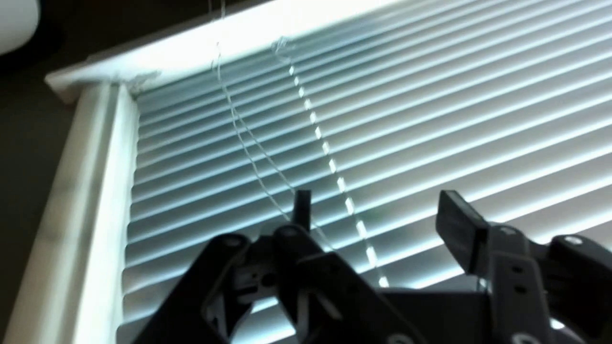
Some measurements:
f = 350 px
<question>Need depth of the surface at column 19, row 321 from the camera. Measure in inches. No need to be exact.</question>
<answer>About 10 inches.</answer>
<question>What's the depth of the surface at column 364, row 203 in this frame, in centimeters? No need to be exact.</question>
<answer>About 29 centimeters.</answer>
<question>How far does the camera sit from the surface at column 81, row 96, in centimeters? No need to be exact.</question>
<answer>About 45 centimeters.</answer>
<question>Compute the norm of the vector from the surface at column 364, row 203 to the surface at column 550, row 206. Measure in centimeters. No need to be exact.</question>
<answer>About 13 centimeters.</answer>
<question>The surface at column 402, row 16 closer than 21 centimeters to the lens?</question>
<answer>No.</answer>
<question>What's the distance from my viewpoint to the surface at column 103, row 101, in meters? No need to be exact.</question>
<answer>About 0.43 meters.</answer>
